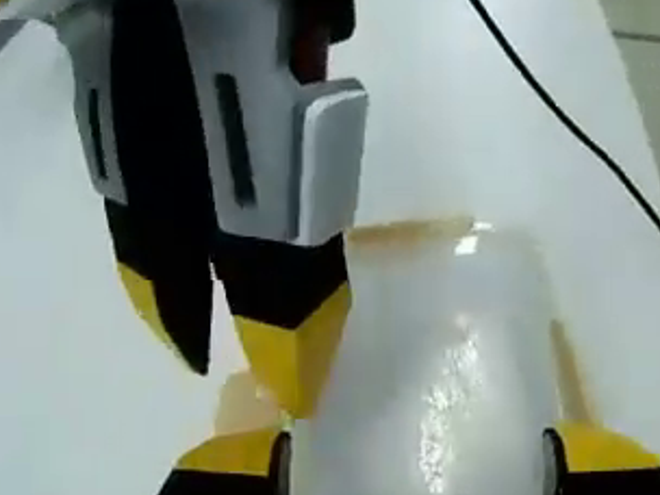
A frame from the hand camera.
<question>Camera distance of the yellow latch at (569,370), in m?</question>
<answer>roughly 0.207 m</answer>
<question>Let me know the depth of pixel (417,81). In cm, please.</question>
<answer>roughly 35.3 cm</answer>
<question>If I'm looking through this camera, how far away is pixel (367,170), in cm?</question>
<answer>roughly 31.3 cm</answer>
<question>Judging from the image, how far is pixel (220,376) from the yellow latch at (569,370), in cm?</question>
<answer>roughly 19.2 cm</answer>
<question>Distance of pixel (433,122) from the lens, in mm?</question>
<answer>roughly 324 mm</answer>
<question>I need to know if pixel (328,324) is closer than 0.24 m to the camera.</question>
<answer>yes</answer>
